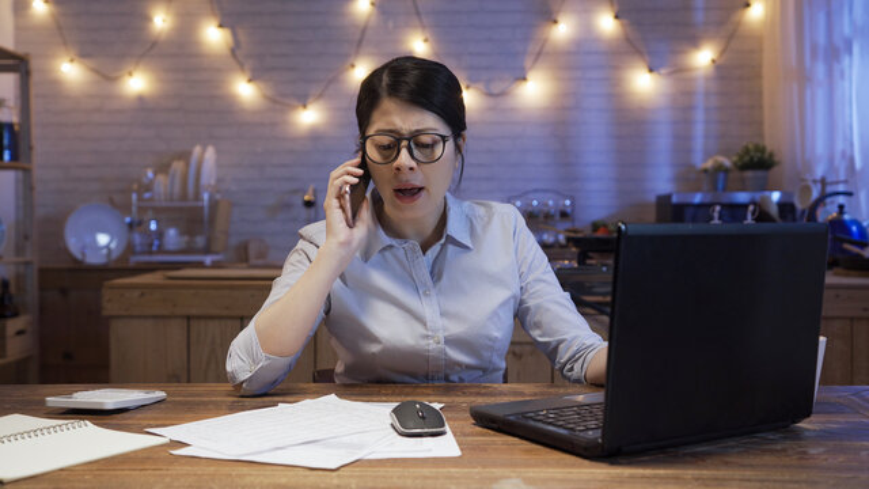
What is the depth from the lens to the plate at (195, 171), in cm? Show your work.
Edge pixels: (198, 144), (189, 199)
Physical span parallel to the image plane: about 34.1 cm
Span in the image = sqrt((198 - 189)^2 + (199 - 144)^2) = 56 px
Focal length: about 760 px
Distance = focal length * physical span / span in the image = 760 * 34.1 / 56 = 462.8 cm
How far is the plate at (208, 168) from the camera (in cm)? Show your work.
Edge pixels: (210, 144), (207, 189)
Physical span parallel to the image plane: about 27.7 cm
Span in the image = sqrt((210 - 207)^2 + (189 - 144)^2) = 45 px
Distance = focal length * physical span / span in the image = 760 * 27.7 / 45 = 467.8 cm
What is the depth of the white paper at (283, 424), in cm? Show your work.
Edge pixels: (148, 430), (387, 414)
Physical span parallel to the image plane: about 33.3 cm
Span in the image = sqrt((387 - 148)^2 + (430 - 414)^2) = 240 px
Distance = focal length * physical span / span in the image = 760 * 33.3 / 240 = 105.4 cm
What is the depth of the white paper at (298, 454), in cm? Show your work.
Edge pixels: (173, 454), (392, 436)
Physical span parallel to the image plane: about 26.9 cm
Span in the image = sqrt((392 - 173)^2 + (454 - 436)^2) = 220 px
Distance = focal length * physical span / span in the image = 760 * 26.9 / 220 = 92.9 cm
